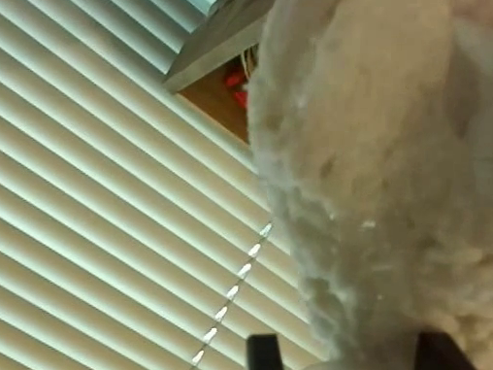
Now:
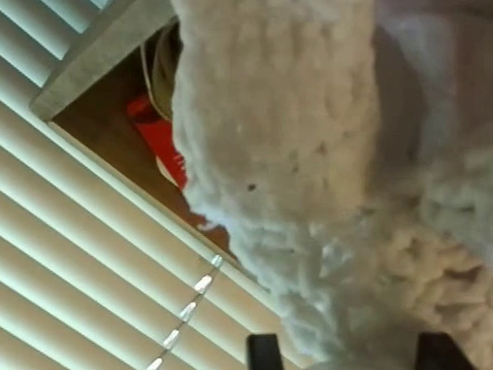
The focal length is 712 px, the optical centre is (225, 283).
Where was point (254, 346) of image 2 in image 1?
on the gripper
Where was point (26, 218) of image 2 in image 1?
[152, 162]
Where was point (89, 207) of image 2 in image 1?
[194, 153]
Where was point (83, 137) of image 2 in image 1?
[199, 102]
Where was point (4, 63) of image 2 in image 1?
[133, 51]
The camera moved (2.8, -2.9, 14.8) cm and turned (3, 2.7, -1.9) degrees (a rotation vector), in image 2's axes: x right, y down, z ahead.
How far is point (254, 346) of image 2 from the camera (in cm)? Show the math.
Match in image 1: it moves with the camera, so can't triangulate
Depth by eye ≈ 15.7 cm
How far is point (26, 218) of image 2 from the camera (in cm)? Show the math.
Match in image 1: (152, 162)
Lens distortion: small
With the camera's turn undone = (152, 162) rotated by (-3, -2.7, 1.9) degrees = (122, 197)
Disparity in x = 122 − 26 = 96 px
Pixels from centre = 122 − 225 = -103 px
Depth = (focal length × move right − pixels from centre × move ahead) ÷ disparity = (712 × 2.8 − (-103) × 14.8) ÷ 96 = (1993.6 − (-1524.4)) ÷ 96 = 3518 ÷ 96 = 36.6 cm
